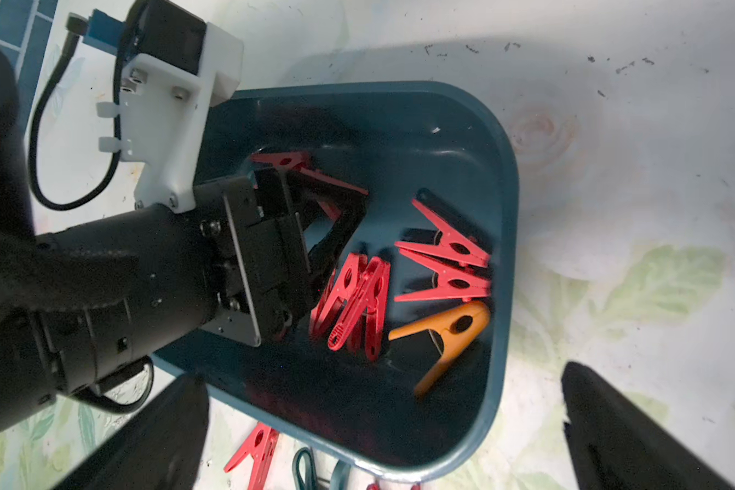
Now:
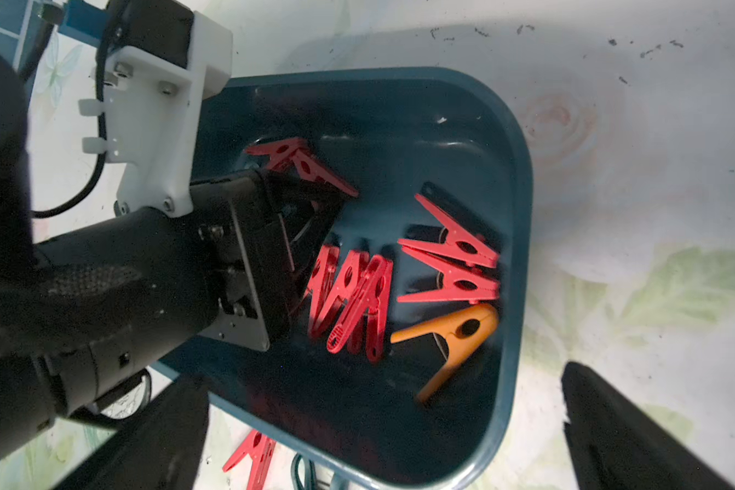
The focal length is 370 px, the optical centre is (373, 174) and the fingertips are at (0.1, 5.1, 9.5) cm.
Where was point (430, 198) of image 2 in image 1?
[426, 203]
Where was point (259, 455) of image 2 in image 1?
[261, 454]
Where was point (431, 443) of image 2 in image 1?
[426, 431]
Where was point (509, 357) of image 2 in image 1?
[498, 350]
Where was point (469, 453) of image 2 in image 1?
[460, 437]
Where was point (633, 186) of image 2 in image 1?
[612, 190]
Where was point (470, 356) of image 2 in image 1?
[463, 351]
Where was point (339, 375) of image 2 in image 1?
[339, 371]
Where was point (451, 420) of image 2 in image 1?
[445, 410]
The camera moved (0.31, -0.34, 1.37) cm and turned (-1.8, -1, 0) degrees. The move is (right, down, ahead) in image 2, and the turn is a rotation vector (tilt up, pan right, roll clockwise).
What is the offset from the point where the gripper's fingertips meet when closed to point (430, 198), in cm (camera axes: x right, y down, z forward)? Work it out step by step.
Match in image 1: (426, 203)
Lens distortion: small
With the camera's turn undone = (426, 203) rotated by (1.8, 1, 0) degrees = (432, 191)
Disparity in y = 191 - 198 = -7 px, too small to triangulate
Depth by eye ≈ 22.1 cm
Right of the camera = (x - centre x) · depth / focal length = (430 - 373) · 22.1 / 370 = 3.4 cm
Down from the camera = (y - centre y) · depth / focal length = (198 - 174) · 22.1 / 370 = 1.4 cm
Offset = (right, down, depth) - fingertips = (3.4, 1.4, 22.1) - (0.1, 5.1, 9.5) = (3.3, -3.7, 12.6) cm
If I closed now, would that point be between the fingertips? no
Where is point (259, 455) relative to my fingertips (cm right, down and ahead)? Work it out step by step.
Match in image 1: (261, 454)
Lens distortion: small
With the camera's turn undone = (261, 454) rotated by (1.8, 1, 0) degrees = (270, 435)
Disparity in y = 435 - 455 = -20 px
Pixels from centre = 435 - 174 = 261 px
Depth = (focal length · move down - pixels from centre · move ahead) / disparity = (370 · (-0.34) - 261 · 1.37) / (-20) = (-125.8 - 357.57) / (-20) = -483.37 / (-20) = 24.2 cm
Right of the camera ≈ -7.5 cm
Down from the camera ≈ 17.2 cm
Offset = (right, down, depth) - fingertips = (-7.5, 17.2, 24.2) - (0.1, 5.1, 9.5) = (-7.6, 12.1, 14.7) cm
If I closed now, would that point be between the fingertips? no
